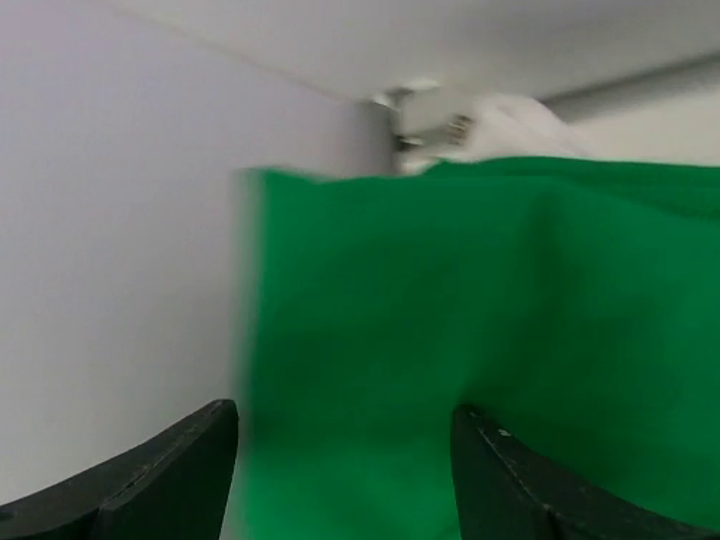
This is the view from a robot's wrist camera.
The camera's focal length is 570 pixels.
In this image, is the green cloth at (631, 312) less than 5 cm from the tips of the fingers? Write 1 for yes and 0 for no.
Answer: 0
